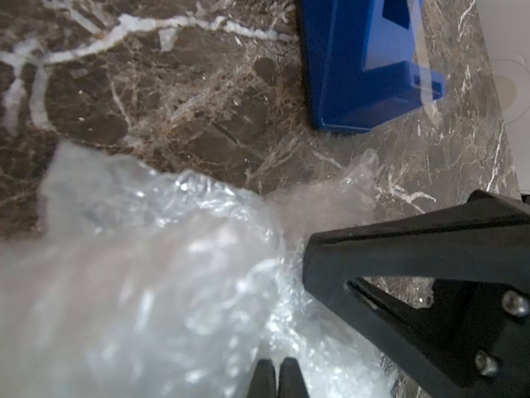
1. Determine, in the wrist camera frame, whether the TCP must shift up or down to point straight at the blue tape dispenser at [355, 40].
Camera frame says up.
